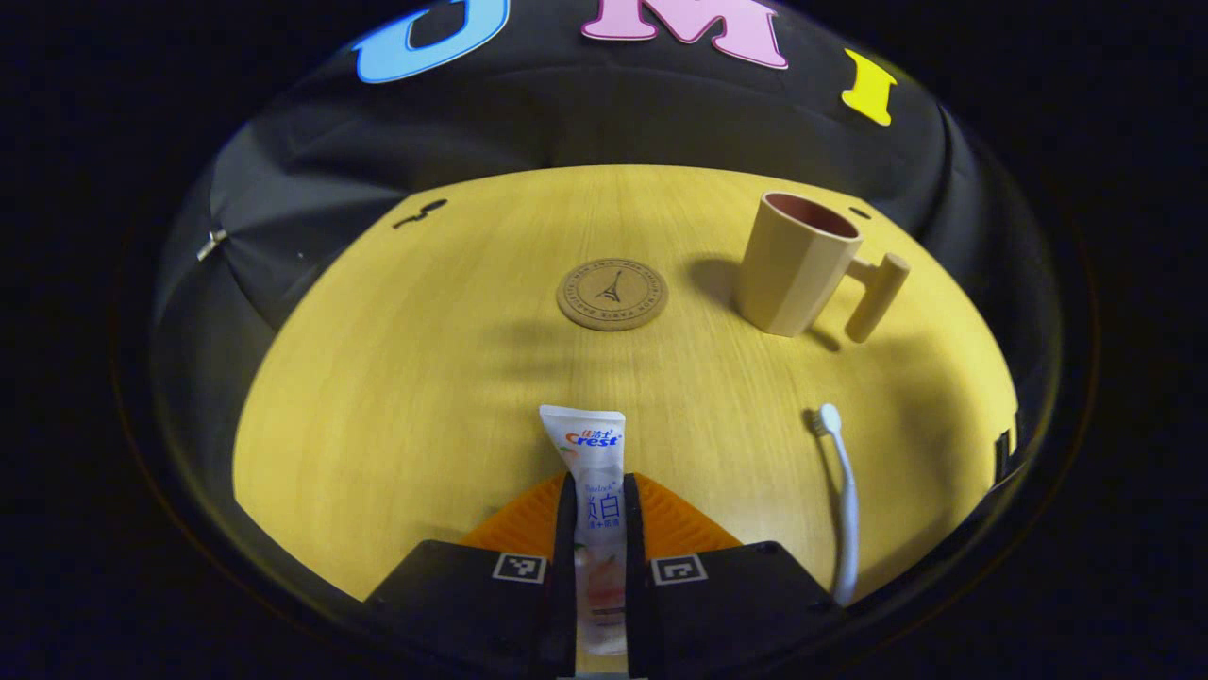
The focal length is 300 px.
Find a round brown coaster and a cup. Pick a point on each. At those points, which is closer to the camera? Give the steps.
Round brown coaster: at (614, 291), depth ≈ 23.9 cm
Cup: at (803, 244), depth ≈ 13.9 cm
Depths: 13.9 < 23.9
Answer: cup
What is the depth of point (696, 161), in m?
0.47
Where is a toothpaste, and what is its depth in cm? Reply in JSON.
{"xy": [585, 431], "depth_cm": 13.5}
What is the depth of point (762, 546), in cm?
6.4
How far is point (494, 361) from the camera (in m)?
0.20
